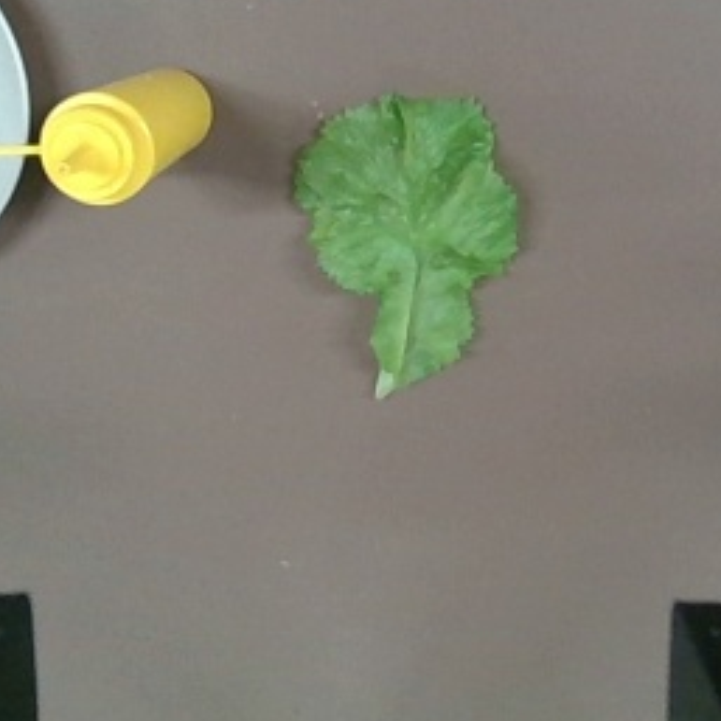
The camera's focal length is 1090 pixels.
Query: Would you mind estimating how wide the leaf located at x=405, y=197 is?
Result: Around 11.0 cm.
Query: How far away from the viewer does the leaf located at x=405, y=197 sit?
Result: Around 58.1 cm.
